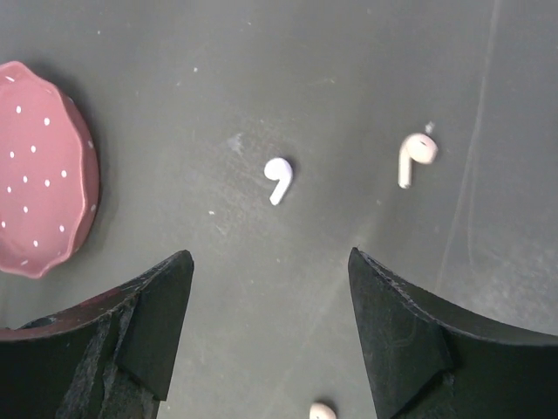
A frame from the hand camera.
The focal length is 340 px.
(1) Are my fingertips within 70 millimetres of the white earbud at (419, 148)? Return a boolean.
Solution: False
(2) Tell me the sideways offset of the pink plate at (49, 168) relative to the end effector. (in millimeters)
Solution: Left 208 millimetres
(3) If we only count the gripper's forward direction, how far is the pink plate from the fingertips in millimeters?
Solution: 153 millimetres
